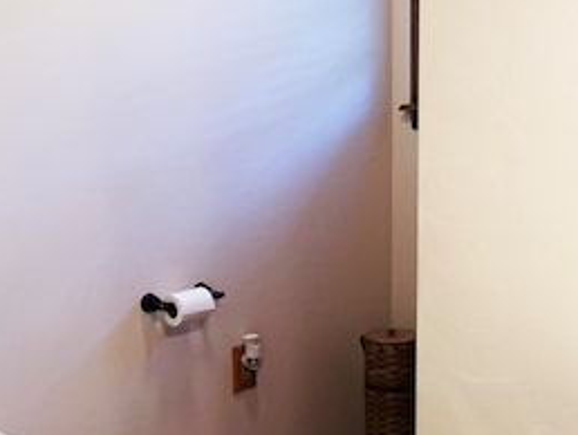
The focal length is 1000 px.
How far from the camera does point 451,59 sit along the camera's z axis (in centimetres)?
166

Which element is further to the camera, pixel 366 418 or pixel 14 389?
pixel 366 418

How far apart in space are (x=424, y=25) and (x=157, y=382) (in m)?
1.50

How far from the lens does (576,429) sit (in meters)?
1.56

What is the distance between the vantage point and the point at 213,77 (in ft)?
9.40

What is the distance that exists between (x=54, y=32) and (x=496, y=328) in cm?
140

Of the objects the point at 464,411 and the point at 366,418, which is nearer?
the point at 464,411

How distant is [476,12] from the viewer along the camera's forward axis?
1.61 m

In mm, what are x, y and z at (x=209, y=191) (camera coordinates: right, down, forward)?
(-218, -70, 2890)

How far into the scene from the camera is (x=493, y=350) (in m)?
1.66

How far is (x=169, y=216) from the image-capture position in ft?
9.21

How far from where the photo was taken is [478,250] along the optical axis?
1.66 metres

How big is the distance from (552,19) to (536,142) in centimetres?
19

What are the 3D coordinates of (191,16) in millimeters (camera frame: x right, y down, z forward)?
(-255, -537, 2801)

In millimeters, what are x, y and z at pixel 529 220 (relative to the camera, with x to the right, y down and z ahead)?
(387, 5, 1583)

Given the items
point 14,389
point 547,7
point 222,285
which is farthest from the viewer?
point 222,285

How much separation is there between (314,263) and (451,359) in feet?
5.02

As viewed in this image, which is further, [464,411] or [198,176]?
[198,176]

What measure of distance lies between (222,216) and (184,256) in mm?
170

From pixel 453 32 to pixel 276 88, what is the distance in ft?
4.67

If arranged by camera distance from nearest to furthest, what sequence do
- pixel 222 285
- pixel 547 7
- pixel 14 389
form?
pixel 547 7, pixel 14 389, pixel 222 285

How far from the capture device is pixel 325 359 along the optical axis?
335cm

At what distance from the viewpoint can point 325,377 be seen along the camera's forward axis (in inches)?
133
